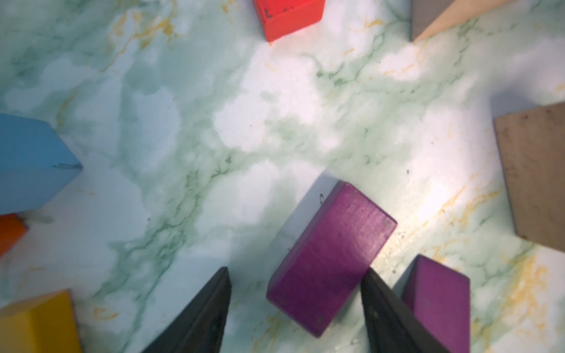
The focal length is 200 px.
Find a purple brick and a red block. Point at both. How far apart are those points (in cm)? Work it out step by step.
Purple brick: at (318, 275), depth ≈ 8.8 cm
Red block: at (285, 16), depth ≈ 8.9 cm
Gap in the image plane ≈ 10.9 cm
Depth gap = 8.9 - 8.8 = 0.1 cm
Distance = sqrt(gap in the image plane^2 + depth gap^2) = sqrt(10.9^2 + 0.1^2) = 10.9 cm
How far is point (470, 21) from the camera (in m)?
0.101
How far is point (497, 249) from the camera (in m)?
0.102
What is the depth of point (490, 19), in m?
0.101
